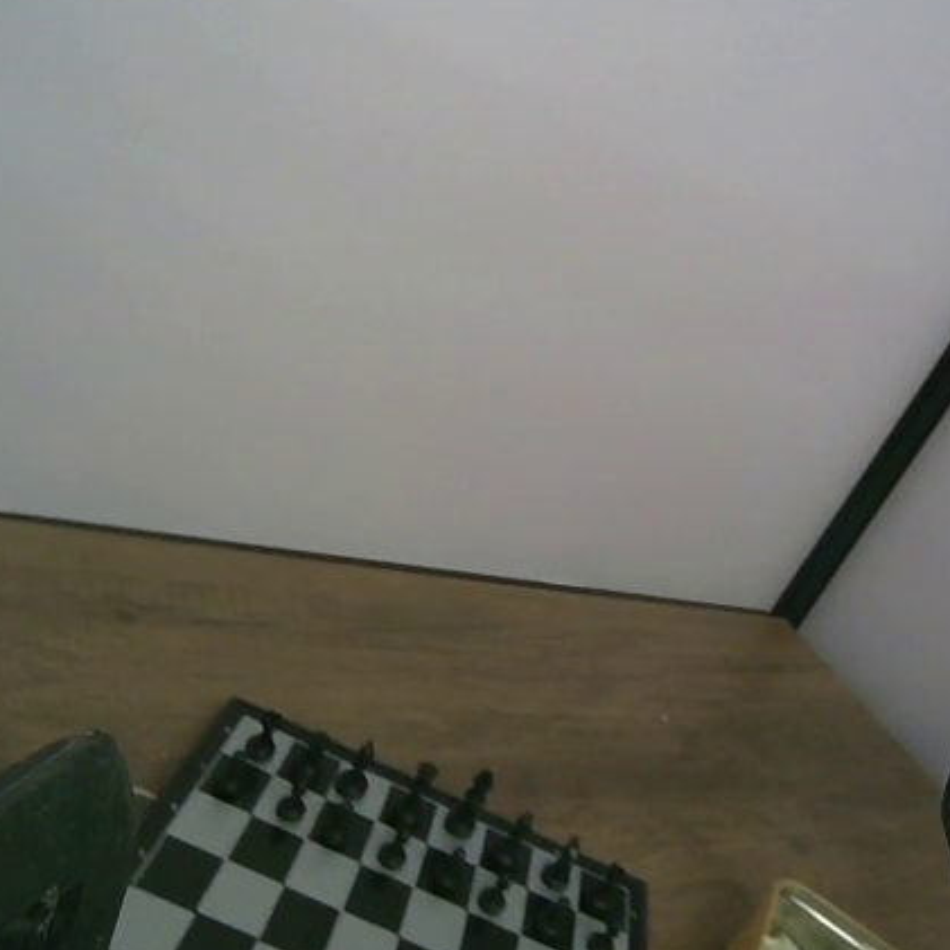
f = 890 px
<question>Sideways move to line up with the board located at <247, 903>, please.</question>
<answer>Left 13.9 centimetres</answer>
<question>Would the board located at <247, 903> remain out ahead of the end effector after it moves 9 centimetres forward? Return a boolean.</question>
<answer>True</answer>
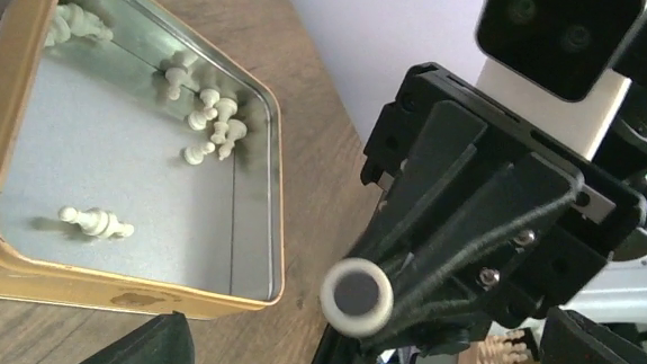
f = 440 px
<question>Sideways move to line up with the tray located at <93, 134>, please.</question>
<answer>Left 17.4 centimetres</answer>
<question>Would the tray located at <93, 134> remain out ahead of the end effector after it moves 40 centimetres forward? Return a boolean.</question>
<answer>False</answer>
